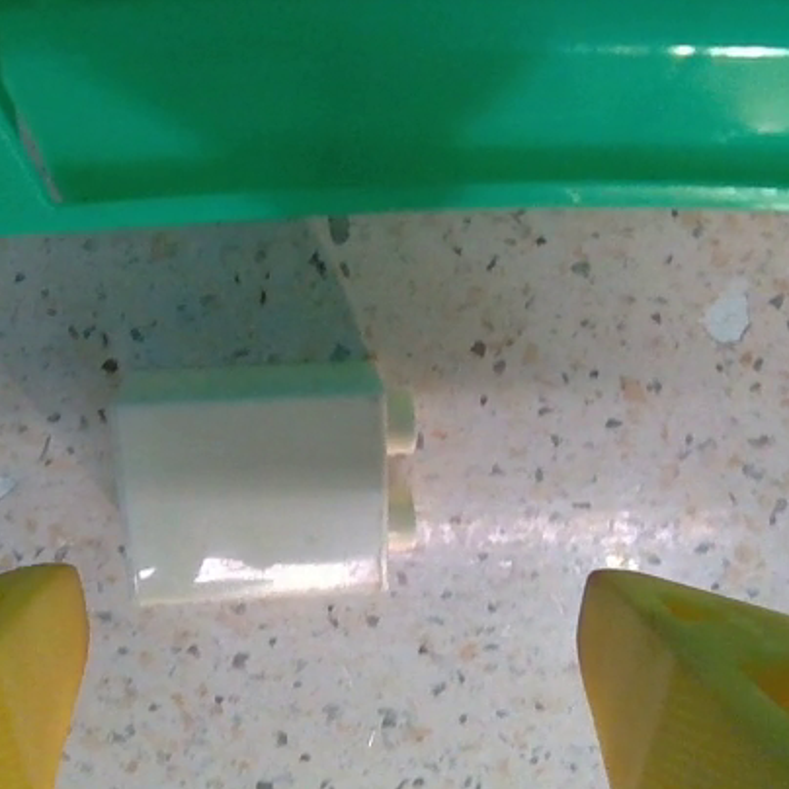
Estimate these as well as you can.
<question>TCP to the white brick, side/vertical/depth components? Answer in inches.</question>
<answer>left by 0.4, up by 0.1 and forward by 0.7</answer>
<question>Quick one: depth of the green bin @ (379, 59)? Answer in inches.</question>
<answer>2.6</answer>
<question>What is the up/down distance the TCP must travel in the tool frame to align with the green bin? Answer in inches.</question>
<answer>up by 2.5</answer>
